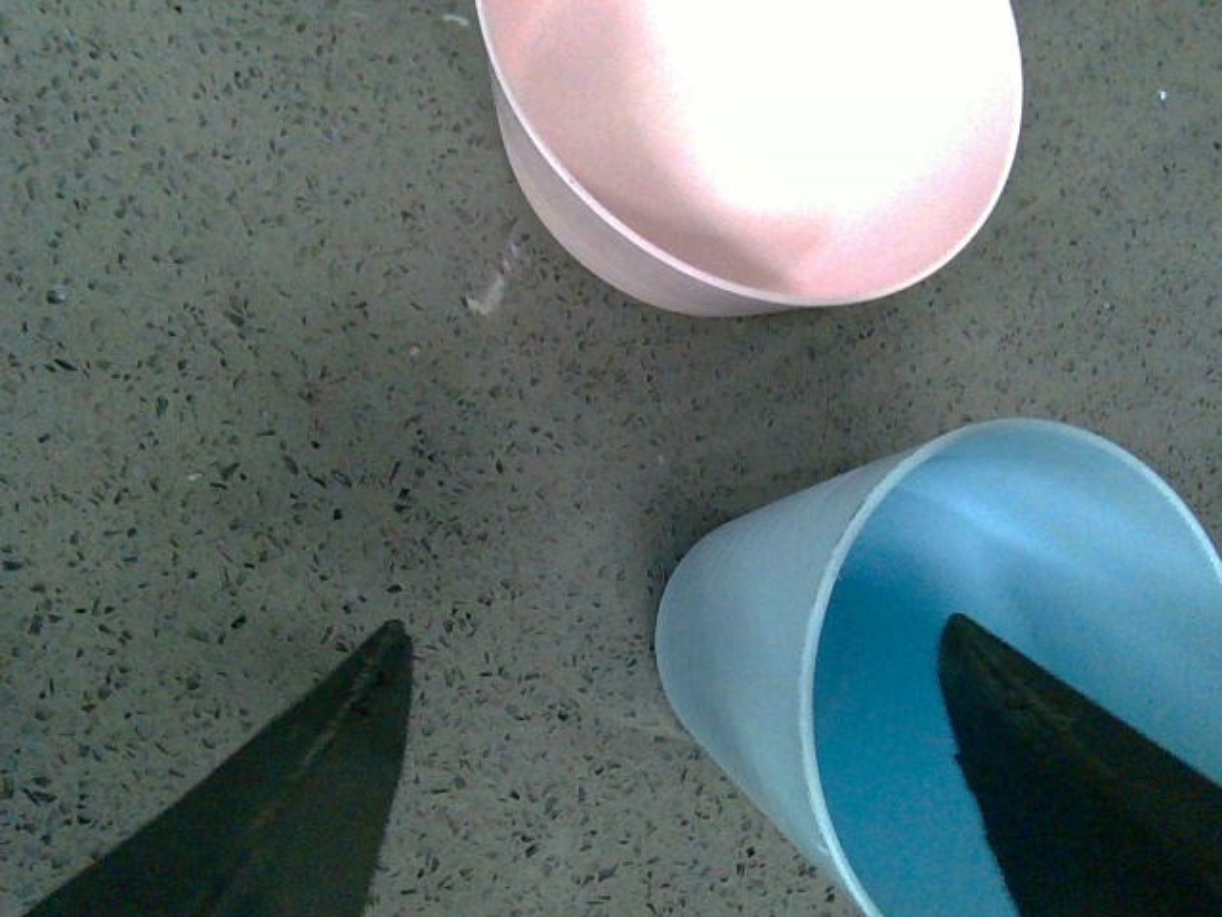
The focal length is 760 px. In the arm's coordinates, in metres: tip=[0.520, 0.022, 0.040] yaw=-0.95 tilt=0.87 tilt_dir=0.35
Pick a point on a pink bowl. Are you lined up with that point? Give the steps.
Pink bowl: pixel (753, 157)
Spot straight below the gripper: (546, 661)
Offset right in the picture ≈ 0.044 m
Offset up in the picture ≈ 0.126 m
Picture right, in the arm's axes = (cos(yaw), sin(yaw)) = (cos(-0.95), sin(-0.95)) = (0.582, -0.813)
Picture up, in the arm's axes = (-sin(yaw), cos(yaw)) = (0.813, 0.582)
Move = offset right × picture right + offset up × picture up = 0.044 × (0.582, -0.813) + 0.126 × (0.813, 0.582) = (0.128, 0.038) m
New position = tip + move = (0.520, 0.022) + (0.128, 0.038) = (0.648, 0.060) m
Distance to move = √(0.128² + 0.038²) = 0.134 m
Lined up (within 0.02 m)? 0.134 ≥ 0.02, so no
